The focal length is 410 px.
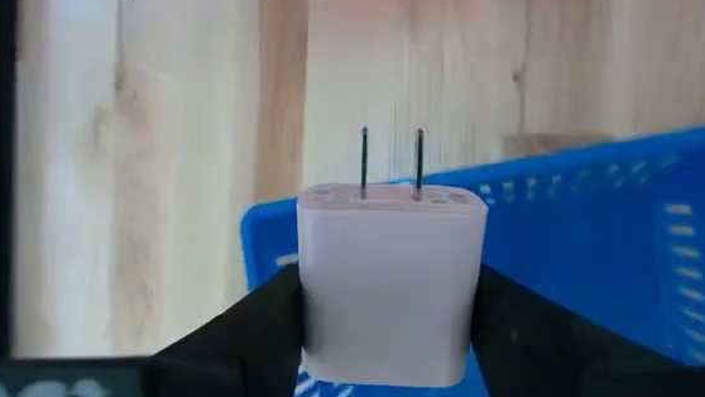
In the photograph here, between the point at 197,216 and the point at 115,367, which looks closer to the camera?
the point at 115,367

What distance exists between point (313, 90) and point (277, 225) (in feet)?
0.283

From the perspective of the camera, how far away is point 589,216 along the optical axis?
0.157 m

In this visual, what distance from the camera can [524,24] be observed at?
0.170 metres

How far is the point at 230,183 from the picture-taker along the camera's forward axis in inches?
8.74

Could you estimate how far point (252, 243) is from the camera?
0.481 ft

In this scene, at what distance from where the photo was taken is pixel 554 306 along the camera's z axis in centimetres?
7.8

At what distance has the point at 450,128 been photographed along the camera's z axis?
181mm

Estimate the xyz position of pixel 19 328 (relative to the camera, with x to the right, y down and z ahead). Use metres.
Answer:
(-0.240, 0.093, 0.288)

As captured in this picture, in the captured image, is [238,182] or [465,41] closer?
[465,41]

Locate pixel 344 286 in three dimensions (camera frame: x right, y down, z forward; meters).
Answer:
(-0.002, 0.019, 0.090)

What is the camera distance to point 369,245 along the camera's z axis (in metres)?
0.087

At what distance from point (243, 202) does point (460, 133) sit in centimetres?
11.7

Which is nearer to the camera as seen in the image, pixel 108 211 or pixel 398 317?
pixel 398 317

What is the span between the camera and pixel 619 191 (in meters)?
0.154

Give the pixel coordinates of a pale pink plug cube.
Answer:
(389, 282)

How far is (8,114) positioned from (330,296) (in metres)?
0.314

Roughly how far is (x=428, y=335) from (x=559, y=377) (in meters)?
0.031
